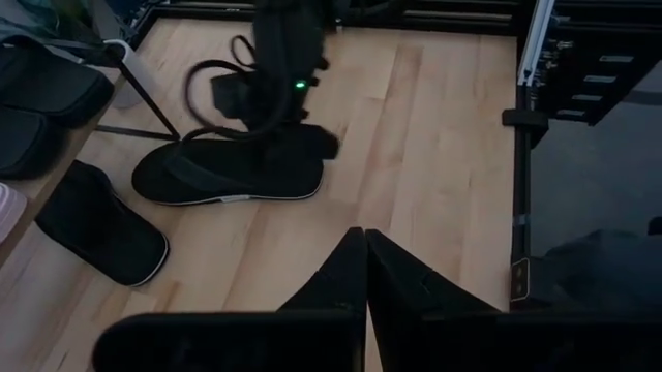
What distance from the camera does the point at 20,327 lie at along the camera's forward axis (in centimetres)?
44.7

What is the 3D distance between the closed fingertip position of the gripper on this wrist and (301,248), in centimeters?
34.7

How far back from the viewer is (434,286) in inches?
2.63

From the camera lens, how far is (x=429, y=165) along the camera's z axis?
479 mm

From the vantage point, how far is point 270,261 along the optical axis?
445 mm

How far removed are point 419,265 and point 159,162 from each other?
531 millimetres

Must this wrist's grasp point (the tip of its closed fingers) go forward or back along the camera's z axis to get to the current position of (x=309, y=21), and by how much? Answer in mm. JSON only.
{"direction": "forward", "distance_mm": 196}

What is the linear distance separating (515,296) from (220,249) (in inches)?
14.60

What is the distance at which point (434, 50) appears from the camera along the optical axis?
22.79 inches

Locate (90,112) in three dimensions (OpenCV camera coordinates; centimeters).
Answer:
(-28.2, -8.9, 38.4)

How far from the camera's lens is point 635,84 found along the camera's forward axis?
581 mm

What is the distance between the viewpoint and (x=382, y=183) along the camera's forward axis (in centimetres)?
47.6

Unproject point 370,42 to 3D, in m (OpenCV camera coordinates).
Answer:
(0.068, -0.266, 0.606)

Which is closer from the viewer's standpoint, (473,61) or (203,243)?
(203,243)

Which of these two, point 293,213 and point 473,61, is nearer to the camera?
point 293,213

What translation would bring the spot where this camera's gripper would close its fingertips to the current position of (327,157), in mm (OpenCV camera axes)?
(-17, -55, 277)

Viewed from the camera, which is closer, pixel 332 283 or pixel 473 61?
pixel 332 283

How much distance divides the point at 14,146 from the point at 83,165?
183mm

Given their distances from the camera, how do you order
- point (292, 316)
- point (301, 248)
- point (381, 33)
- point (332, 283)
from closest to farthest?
point (292, 316)
point (332, 283)
point (301, 248)
point (381, 33)

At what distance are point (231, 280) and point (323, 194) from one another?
0.556 ft

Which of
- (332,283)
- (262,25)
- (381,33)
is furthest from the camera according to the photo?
(381,33)

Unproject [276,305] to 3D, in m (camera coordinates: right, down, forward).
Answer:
(-0.071, 0.146, 0.419)

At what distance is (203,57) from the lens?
2.125ft

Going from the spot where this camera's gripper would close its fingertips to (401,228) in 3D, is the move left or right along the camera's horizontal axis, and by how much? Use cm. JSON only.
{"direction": "right", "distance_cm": 8.0}

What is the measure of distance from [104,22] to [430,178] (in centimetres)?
61.7

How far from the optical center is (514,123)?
0.486 meters

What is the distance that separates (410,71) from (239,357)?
587 millimetres
